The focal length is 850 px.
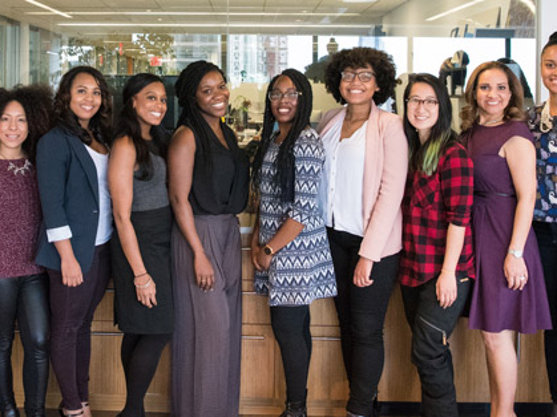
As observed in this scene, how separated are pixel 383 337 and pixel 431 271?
56 cm

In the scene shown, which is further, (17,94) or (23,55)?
(23,55)

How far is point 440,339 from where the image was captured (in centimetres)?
350

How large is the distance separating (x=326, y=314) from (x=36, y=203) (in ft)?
4.68

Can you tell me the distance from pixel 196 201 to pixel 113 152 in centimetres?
38

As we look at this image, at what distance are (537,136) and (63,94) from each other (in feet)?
6.35

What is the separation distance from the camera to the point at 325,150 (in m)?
3.50

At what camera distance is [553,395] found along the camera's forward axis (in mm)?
3764

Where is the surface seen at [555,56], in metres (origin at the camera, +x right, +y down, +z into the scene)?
(1.10, -0.61, 3.51)

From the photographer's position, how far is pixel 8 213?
3333 mm

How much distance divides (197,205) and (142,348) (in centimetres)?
64

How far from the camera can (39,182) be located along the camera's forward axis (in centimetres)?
323

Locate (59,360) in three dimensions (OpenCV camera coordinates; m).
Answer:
(-0.91, 0.63, 3.48)

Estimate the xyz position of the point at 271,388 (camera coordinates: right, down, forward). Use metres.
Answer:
(-0.03, 0.85, 4.03)

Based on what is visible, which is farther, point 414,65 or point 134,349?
point 414,65

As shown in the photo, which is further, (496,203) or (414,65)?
(414,65)

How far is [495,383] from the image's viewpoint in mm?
3617

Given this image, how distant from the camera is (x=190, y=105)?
3.38m

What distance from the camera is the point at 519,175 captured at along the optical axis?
11.0 ft

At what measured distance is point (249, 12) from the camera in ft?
17.9

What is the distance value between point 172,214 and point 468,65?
7.68ft
